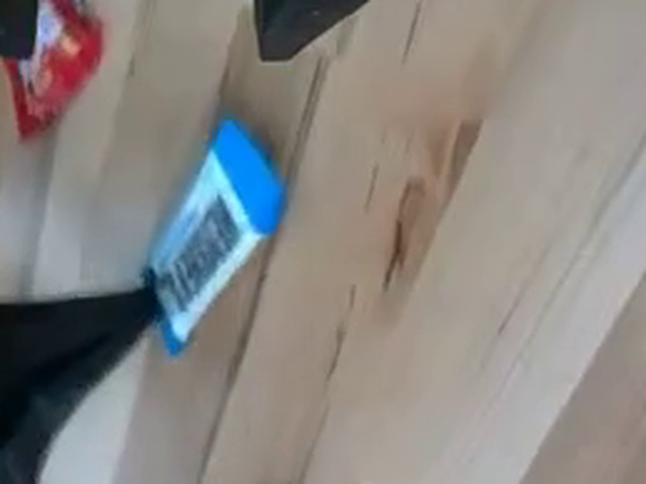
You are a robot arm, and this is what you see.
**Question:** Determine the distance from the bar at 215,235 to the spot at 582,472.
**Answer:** Taking depth into account, the bar at 215,235 and the spot at 582,472 are 4.7 in apart.

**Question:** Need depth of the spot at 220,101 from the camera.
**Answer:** The range from the camera to the spot at 220,101 is 9.8 in.

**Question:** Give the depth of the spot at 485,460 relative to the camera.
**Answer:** From the lens, the spot at 485,460 is about 8.0 in away.

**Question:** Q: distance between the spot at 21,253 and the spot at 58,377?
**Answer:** The direct distance between the spot at 21,253 and the spot at 58,377 works out to 4.7 in.

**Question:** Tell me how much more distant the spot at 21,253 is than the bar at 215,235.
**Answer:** The front-to-back separation from the bar at 215,235 back to the spot at 21,253 is 4.5 in.

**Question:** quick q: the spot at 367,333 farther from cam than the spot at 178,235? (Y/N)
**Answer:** N

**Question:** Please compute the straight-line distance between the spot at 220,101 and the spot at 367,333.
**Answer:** The distance of the spot at 220,101 from the spot at 367,333 is about 3.3 in.

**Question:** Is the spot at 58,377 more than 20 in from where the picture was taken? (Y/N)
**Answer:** N

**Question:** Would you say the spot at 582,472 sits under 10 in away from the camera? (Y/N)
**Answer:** Y

